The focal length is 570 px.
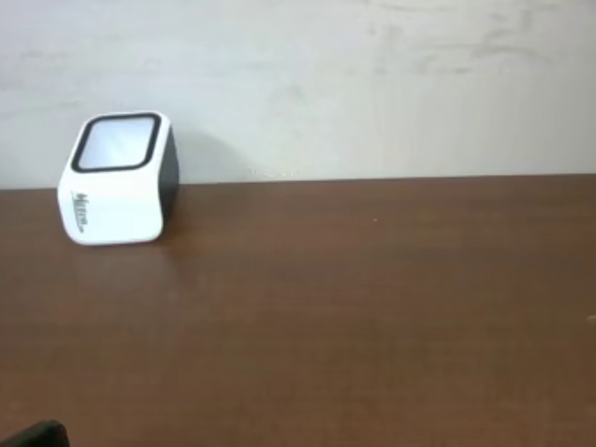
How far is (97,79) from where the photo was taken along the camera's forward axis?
0.621 m

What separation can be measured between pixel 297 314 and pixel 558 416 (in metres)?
0.189

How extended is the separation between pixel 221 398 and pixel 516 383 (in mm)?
179

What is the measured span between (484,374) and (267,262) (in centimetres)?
21.3

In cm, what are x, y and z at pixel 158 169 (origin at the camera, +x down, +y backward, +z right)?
(-4.9, -53.2, -12.4)

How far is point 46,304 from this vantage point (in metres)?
0.463

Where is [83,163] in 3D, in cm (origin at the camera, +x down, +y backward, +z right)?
(-5.4, -54.6, -19.5)

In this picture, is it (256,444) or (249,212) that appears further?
(249,212)

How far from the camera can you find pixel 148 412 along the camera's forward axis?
13.54 inches

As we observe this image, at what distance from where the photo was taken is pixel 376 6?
550 millimetres

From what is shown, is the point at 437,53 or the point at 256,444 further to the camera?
the point at 437,53

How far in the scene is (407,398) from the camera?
32.9 centimetres

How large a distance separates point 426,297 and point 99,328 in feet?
0.794

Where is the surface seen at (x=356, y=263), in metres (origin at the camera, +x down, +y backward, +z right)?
(0.034, -0.472, 0.050)

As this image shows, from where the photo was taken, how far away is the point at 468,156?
604 millimetres

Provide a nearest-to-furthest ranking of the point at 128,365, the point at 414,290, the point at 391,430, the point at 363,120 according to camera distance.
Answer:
the point at 391,430
the point at 128,365
the point at 414,290
the point at 363,120

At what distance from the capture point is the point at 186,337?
40.6cm

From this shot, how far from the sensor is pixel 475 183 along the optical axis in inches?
23.47

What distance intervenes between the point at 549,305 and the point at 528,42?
283 millimetres

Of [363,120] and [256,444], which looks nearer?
[256,444]

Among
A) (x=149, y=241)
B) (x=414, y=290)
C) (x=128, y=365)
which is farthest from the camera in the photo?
(x=149, y=241)

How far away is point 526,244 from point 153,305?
31.3cm

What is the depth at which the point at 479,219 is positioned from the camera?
1.713ft
